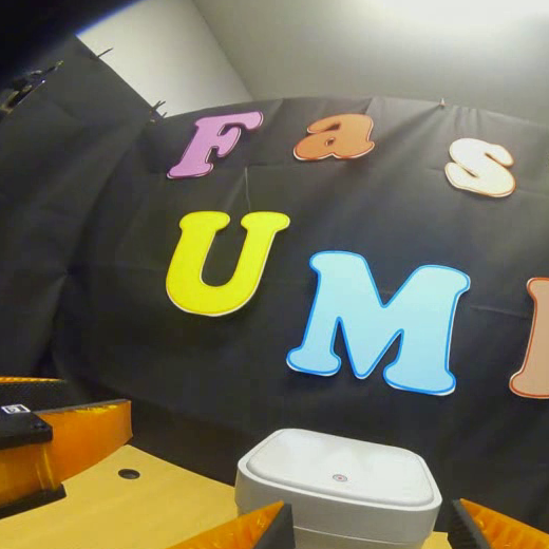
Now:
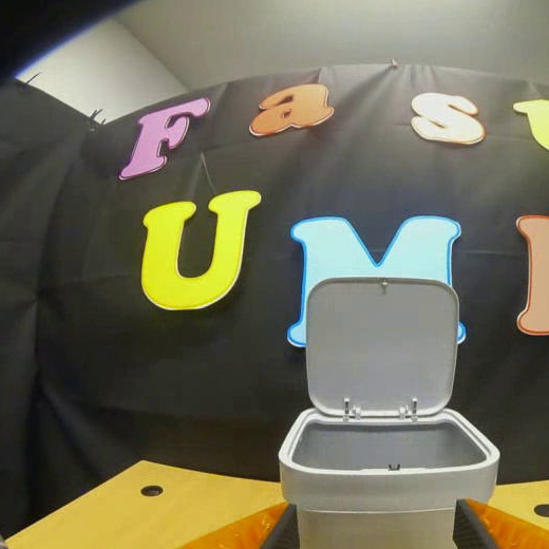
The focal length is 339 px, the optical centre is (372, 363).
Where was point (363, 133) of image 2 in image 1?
[397, 173]
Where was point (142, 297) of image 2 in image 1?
[163, 294]
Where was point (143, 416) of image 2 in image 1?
[139, 404]
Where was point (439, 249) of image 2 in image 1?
[445, 301]
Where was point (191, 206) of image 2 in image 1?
[225, 218]
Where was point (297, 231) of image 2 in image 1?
[316, 261]
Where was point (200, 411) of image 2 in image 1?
[192, 411]
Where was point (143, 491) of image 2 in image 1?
[120, 472]
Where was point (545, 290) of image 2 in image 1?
[543, 355]
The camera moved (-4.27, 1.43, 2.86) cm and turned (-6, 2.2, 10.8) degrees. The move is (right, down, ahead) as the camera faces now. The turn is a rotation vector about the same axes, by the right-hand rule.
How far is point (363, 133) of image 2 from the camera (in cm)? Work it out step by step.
Same point in image 1: (397, 173)
Lens distortion: too large to triangulate
Depth by eye: about 58.3 cm
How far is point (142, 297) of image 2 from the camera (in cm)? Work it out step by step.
Same point in image 1: (163, 294)
Lens distortion: too large to triangulate
Depth by eye: about 62.1 cm
